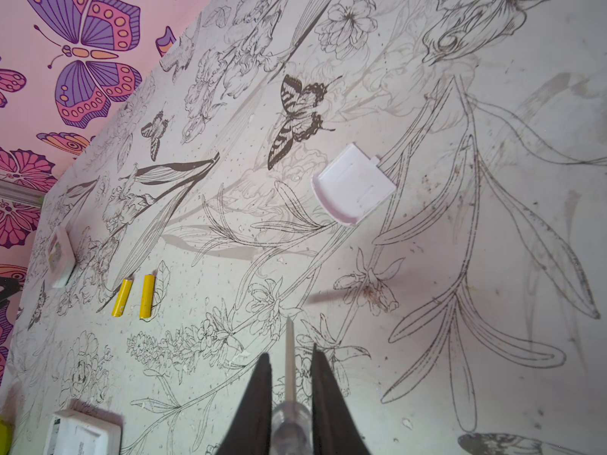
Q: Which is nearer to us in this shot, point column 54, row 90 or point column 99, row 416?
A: point column 99, row 416
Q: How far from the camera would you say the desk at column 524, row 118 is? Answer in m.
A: 0.140
